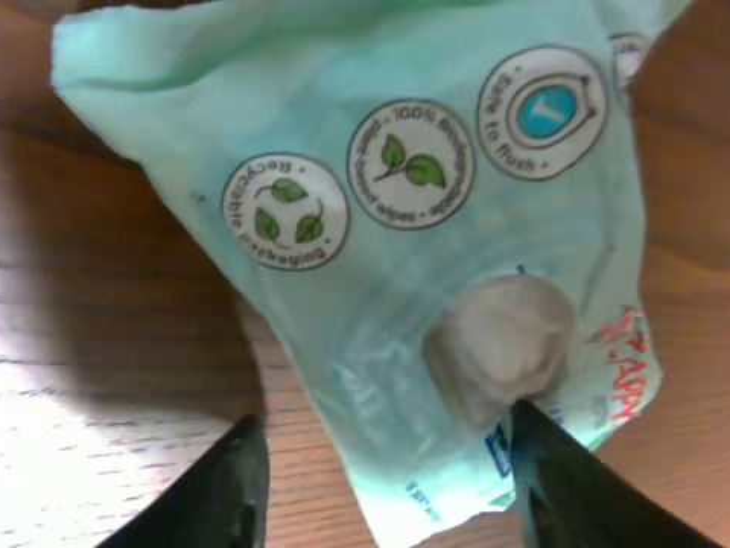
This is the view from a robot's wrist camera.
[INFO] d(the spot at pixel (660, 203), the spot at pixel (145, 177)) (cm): 12.7
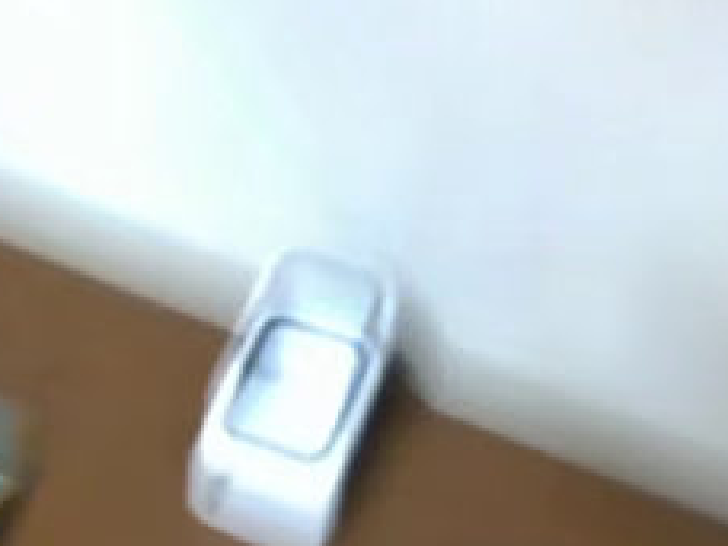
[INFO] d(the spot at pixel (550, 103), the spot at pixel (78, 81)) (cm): 33.1
